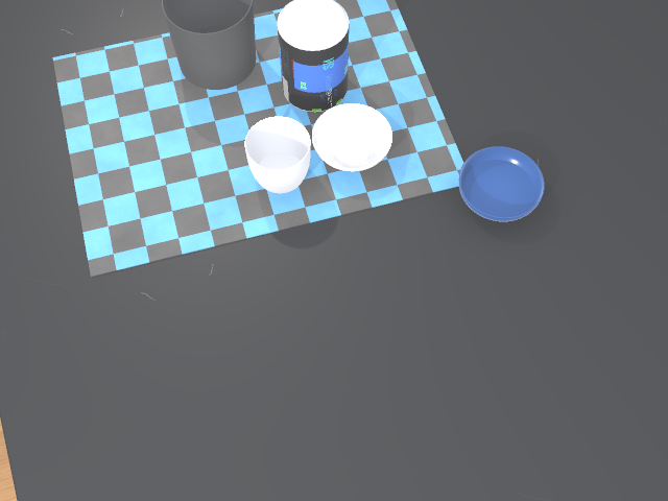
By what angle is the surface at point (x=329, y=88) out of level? 90 deg
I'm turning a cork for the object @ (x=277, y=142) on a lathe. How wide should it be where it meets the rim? 65 mm
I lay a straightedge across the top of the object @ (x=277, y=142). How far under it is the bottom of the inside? 54 mm
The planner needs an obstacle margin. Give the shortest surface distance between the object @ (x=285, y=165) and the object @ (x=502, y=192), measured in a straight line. 157 mm
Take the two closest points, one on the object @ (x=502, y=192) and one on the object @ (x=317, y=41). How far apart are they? 158 mm
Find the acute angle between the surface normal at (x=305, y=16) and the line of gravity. 0 deg
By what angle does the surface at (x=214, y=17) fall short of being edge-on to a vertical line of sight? 3 deg
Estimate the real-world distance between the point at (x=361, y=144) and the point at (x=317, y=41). 128 mm
